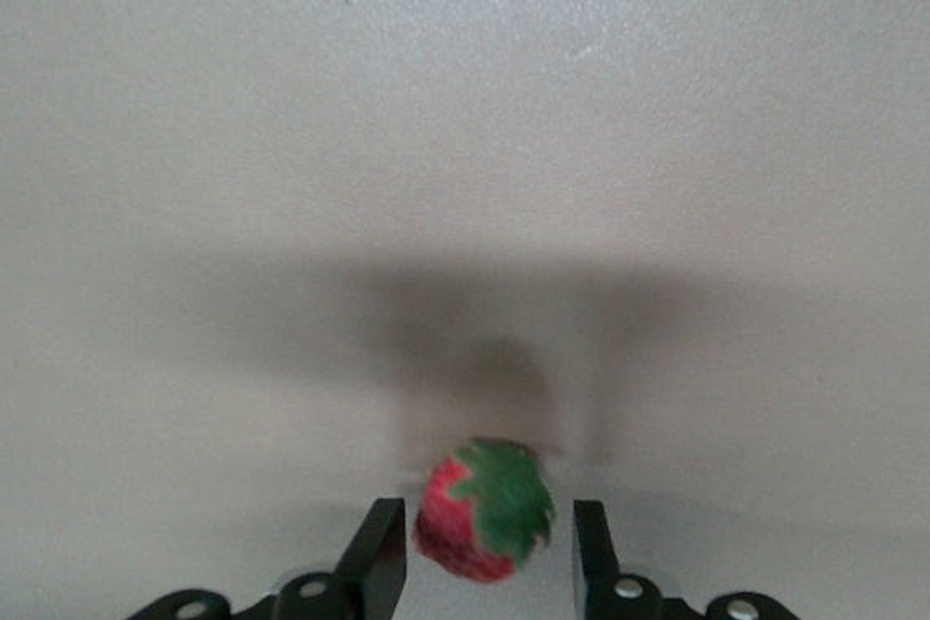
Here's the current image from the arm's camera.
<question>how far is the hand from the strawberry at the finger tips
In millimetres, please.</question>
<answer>Approximately 30 mm.</answer>
